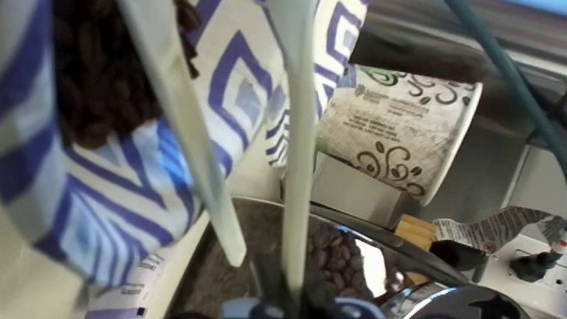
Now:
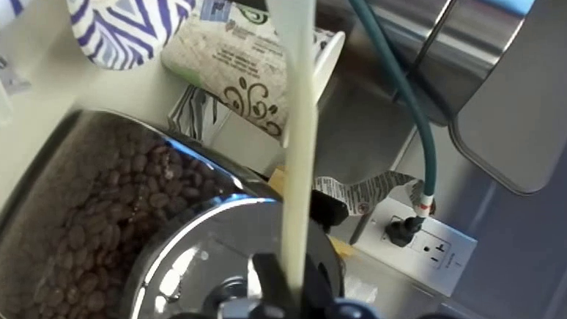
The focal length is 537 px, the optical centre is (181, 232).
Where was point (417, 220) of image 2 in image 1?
[553, 256]
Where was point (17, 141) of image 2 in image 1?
[183, 245]
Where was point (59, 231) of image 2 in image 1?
out of view
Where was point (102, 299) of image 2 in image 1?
out of view
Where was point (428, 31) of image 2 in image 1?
out of view
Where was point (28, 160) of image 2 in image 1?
[188, 259]
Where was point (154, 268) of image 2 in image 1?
out of view
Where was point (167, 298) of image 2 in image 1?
out of view
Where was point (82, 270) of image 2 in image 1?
out of view
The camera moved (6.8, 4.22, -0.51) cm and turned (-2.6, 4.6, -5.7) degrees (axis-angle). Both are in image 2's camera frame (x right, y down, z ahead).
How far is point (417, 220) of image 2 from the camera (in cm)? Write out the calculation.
Same point in image 1: (553, 256)
Lens distortion: small
With the camera's turn undone = (553, 256) rotated by (2.6, -4.6, 5.7) degrees = (489, 264)
Shift in x = 489 − 417 = 72 px
Pixels from centre = 489 − 181 = 308 px
Depth = (focal length × move right − pixels from centre × move ahead) / shift = (537 × 6.8 − 308 × (-0.51)) / 72 = (3651.6 − (-157.08)) / 72 = 3808.68 / 72 = 52.9 cm
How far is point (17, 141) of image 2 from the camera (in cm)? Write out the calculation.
Same point in image 1: (183, 245)
Lens distortion: small
With the camera's turn undone = (183, 245) rotated by (2.6, -4.6, 5.7) degrees = (140, 219)
Shift in x = 140 − 17 = 123 px
Pixels from centre = 140 − 181 = -41 px
Depth = (focal length × move right − pixels from centre × move ahead) / shift = (537 × 6.8 − (-41) × (-0.51)) / 123 = (3651.6 − 20.91) / 123 = 3630.69 / 123 = 29.5 cm
